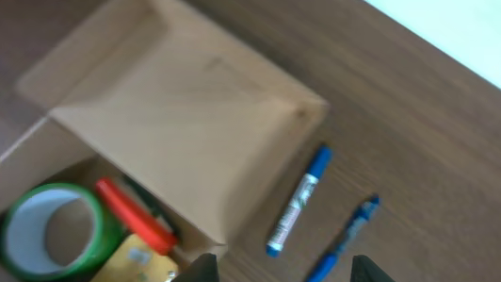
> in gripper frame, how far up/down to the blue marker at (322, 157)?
For the arm to point straight at the blue marker at (322, 157), its up/down shift in the gripper's frame is 8.3 cm down.
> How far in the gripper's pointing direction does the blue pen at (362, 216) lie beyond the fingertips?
Something like 22.5 cm.
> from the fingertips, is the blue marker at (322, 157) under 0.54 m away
yes
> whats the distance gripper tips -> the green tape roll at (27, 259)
Around 32.0 cm to the green tape roll at (27, 259).
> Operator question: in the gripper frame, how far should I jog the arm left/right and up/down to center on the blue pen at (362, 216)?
In the end effector's frame, pointing the fingers straight at the blue pen at (362, 216) calls for a shift of 8.8 cm right and 14.2 cm down.
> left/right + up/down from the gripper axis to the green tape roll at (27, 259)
To line the gripper up with the green tape roll at (27, 259) in its own frame, it should move 24.7 cm left and 13.9 cm down.
